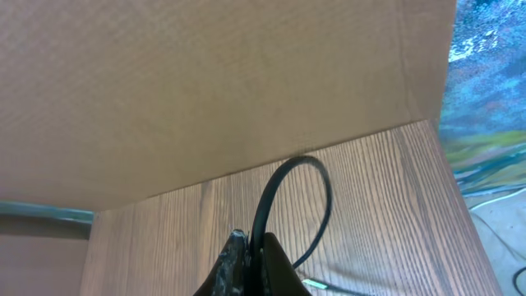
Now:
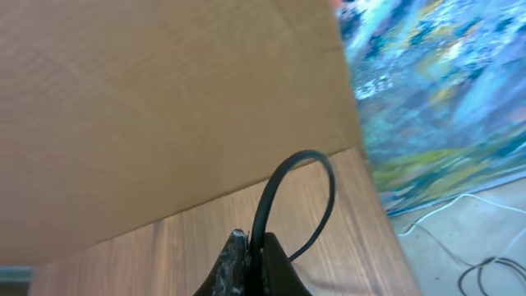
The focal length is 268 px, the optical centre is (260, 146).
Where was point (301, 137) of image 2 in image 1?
[370, 103]
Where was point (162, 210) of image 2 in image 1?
[211, 171]
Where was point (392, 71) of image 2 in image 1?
[503, 26]
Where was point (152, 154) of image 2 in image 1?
[210, 111]
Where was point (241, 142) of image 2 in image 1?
[304, 105]
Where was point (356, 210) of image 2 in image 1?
[423, 189]
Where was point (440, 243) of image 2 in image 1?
[496, 234]
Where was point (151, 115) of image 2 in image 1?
[216, 67]
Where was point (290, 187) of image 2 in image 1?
[347, 159]
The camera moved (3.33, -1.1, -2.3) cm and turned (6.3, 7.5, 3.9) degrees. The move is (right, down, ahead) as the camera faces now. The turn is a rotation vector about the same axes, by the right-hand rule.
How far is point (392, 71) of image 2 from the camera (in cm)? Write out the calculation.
In image 1: (503, 26)
Lens distortion: small
With the camera's turn undone = (503, 26) rotated by (-6.3, -7.5, -3.9) degrees = (431, 57)
Disparity in x = 431 - 392 = 39 px
Pixels from centre = 431 - 260 = 171 px
Depth = (focal length × move right - pixels from centre × move ahead) / disparity = (268 × 3.33 - 171 × (-2.3)) / 39 = (892.44 - (-393.3)) / 39 = 1285.74 / 39 = 33.0 cm
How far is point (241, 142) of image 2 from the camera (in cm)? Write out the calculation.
In image 1: (304, 105)
Lens distortion: small
With the camera's turn undone = (304, 105) rotated by (-6.3, -7.5, -3.9) degrees = (266, 133)
Disparity in x = 266 - 241 = 25 px
Pixels from centre = 266 - 260 = 6 px
Depth = (focal length × move right - pixels from centre × move ahead) / disparity = (268 × 3.33 - 6 × (-2.3)) / 25 = (892.44 - (-13.8)) / 25 = 906.24 / 25 = 36.2 cm
